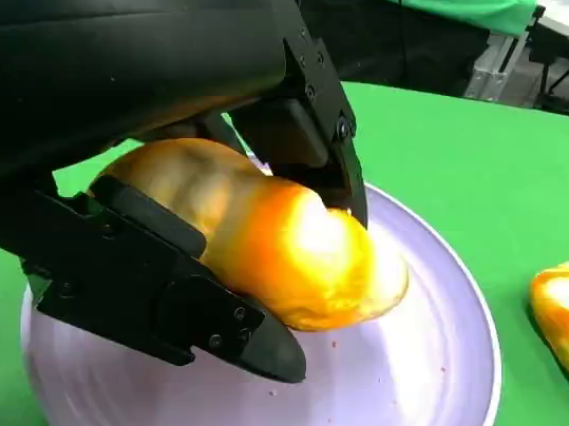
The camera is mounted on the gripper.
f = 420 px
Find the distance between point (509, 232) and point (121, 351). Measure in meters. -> Best guess: 0.254 m.
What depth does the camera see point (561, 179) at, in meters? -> Point (561, 179) sits about 0.365 m away.
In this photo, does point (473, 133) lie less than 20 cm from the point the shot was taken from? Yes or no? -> No.
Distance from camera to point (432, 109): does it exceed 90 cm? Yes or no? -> No.
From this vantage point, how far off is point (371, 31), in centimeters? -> 76.5 cm from the camera.
